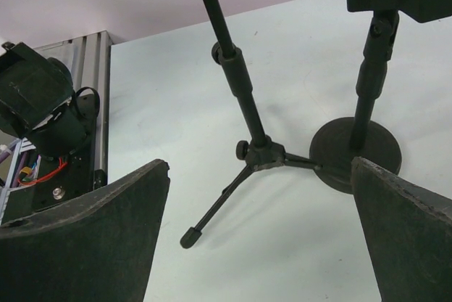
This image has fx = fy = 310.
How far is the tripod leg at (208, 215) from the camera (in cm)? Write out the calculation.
True size ≈ 10.4 cm
Edge pixels: (182, 247), (249, 166)
Size in pixels = √((249 - 182)² + (247 - 166)²) = 105 px
Distance = focal length · true size / size in pixels = 310 · 10.4 / 105 = 30.7 cm
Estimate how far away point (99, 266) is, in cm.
8.5
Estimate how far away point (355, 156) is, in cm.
37.1
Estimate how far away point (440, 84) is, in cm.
46.0
